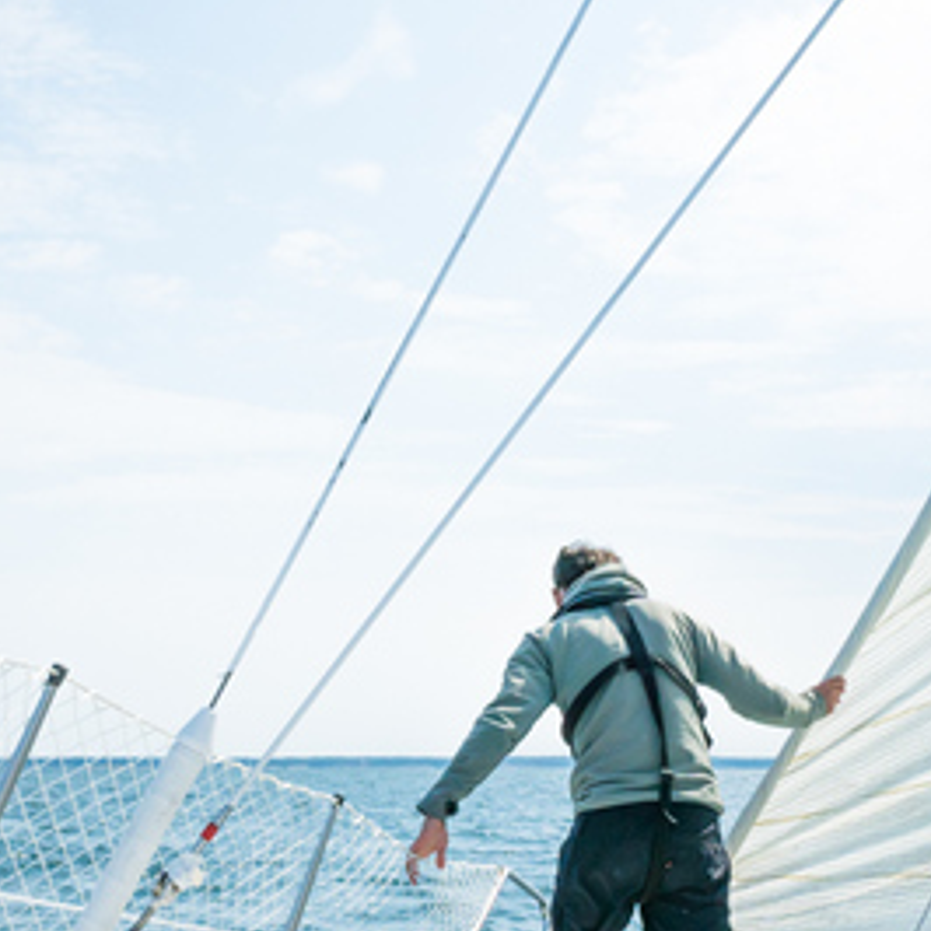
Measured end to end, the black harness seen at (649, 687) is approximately 0.57 meters.
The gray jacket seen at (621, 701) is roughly 0.59 meters across.
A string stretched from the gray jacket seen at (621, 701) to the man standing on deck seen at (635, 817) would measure 0.29 meters.
